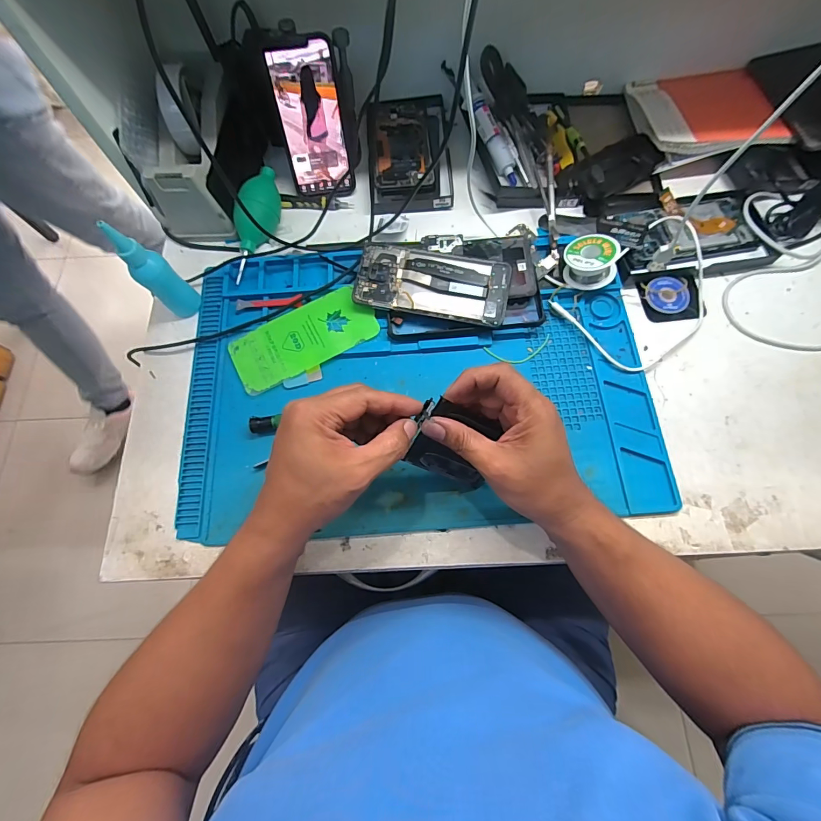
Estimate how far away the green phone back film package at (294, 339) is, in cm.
43.2
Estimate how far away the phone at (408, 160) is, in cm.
50.8
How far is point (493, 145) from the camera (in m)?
0.464
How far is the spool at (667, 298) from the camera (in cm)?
44.0
